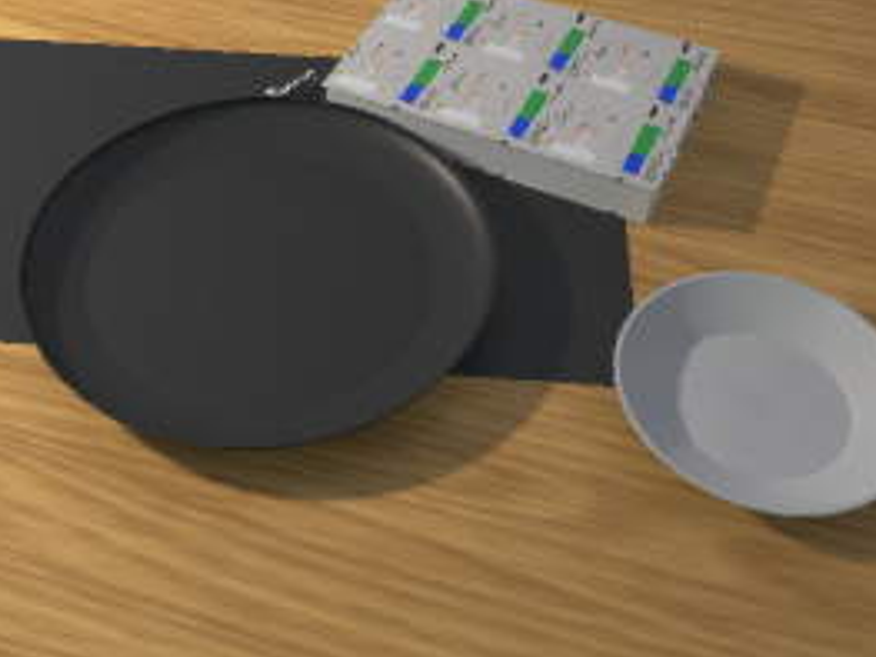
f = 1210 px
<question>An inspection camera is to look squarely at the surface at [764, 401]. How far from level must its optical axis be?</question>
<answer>about 90°</answer>
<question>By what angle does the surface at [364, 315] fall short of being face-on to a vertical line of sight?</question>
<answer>about 0°</answer>
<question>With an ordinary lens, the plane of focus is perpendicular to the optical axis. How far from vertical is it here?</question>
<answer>about 50°</answer>
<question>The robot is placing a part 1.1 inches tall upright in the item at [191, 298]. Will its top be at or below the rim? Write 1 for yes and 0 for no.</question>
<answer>0</answer>
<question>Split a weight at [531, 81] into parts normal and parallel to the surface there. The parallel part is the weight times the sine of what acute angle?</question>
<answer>about 0°</answer>
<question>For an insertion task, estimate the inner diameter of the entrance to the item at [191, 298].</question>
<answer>about 10.5 inches</answer>
